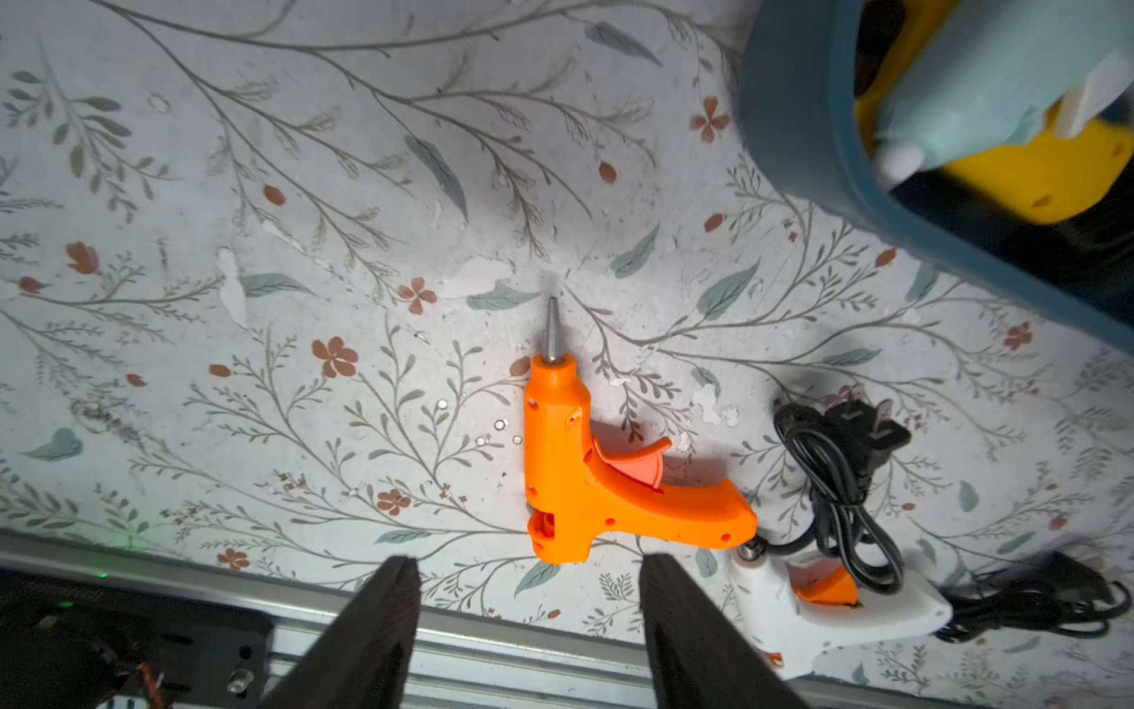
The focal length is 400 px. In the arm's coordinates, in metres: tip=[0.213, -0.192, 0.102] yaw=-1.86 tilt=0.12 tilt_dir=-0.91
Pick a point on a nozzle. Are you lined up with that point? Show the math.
Nozzle: at (553, 333)
Where the gripper would land: (537, 404)
Offset right in the image ≈ 0.007 m
Offset up in the image ≈ 0.025 m
Image right, in the arm's axes = (cos(yaw), sin(yaw)) = (cos(-1.86), sin(-1.86)) = (-0.285, -0.958)
Image up, in the arm's axes = (-sin(yaw), cos(yaw)) = (0.958, -0.285)
Move = offset right × image right + offset up × image up = 0.007 × (-0.285, -0.958) + 0.025 × (0.958, -0.285) = (0.022, -0.014) m
Goal = tip + move = (0.213, -0.192) + (0.022, -0.014) = (0.235, -0.206) m
Distance to move = √(0.022² + (-0.014)²) = 0.026 m
Lined up (within 0.02 m)? 0.026 ≥ 0.02, so no
